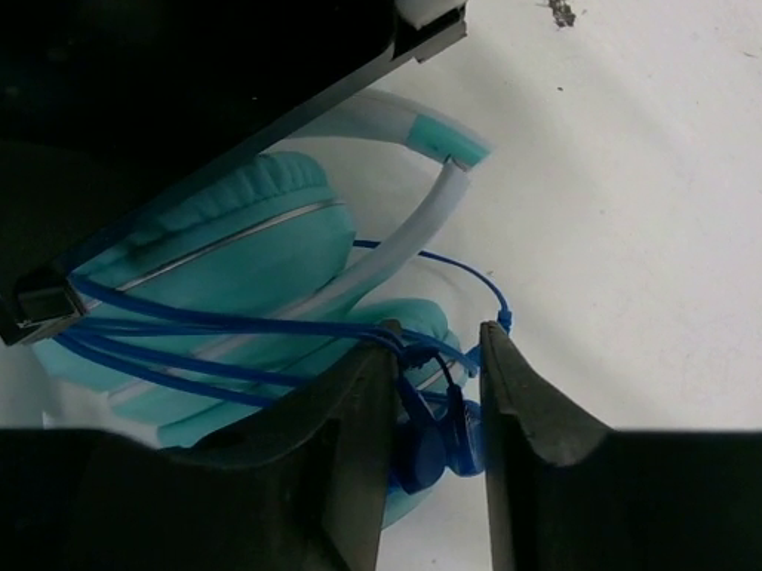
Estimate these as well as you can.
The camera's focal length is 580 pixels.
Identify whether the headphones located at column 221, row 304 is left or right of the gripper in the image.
Left
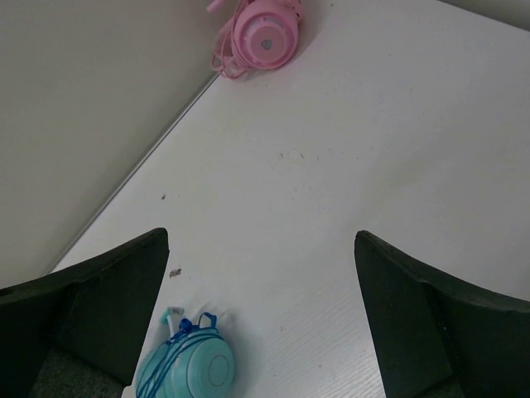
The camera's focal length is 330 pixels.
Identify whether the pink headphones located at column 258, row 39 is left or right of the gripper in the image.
Left
